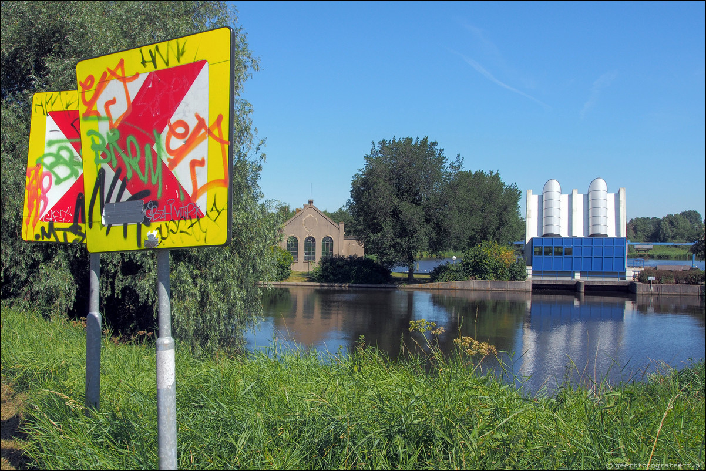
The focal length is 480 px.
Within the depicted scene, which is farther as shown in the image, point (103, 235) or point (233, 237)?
point (233, 237)

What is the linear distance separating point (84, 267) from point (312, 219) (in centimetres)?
3178

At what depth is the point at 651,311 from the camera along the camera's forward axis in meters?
24.5

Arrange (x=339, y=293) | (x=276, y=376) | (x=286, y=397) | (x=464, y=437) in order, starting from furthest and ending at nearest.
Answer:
1. (x=339, y=293)
2. (x=276, y=376)
3. (x=286, y=397)
4. (x=464, y=437)

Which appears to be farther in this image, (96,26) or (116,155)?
(96,26)

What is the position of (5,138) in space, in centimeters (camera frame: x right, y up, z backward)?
(-777, 216, -1080)

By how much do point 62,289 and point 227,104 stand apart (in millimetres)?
10060

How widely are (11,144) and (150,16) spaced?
14.2ft

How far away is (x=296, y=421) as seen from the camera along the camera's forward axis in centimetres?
322

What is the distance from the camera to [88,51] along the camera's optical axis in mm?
11156

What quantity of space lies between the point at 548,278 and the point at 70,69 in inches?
1296

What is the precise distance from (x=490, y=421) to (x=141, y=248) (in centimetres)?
230

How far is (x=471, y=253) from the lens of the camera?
36.0 meters

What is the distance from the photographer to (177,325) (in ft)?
34.3

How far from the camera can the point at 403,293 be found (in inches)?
1236

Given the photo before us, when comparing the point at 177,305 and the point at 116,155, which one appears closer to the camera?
the point at 116,155

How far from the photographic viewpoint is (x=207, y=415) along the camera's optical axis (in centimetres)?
343

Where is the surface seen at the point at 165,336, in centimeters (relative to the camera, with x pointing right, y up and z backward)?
(-82, -44, -212)

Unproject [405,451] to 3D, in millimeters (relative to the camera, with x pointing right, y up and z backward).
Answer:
(310, -1274, -2844)

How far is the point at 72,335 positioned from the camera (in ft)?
22.7

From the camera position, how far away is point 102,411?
3562 mm

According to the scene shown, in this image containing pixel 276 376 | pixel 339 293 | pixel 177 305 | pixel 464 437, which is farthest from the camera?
pixel 339 293

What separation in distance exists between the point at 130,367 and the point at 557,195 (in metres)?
38.6
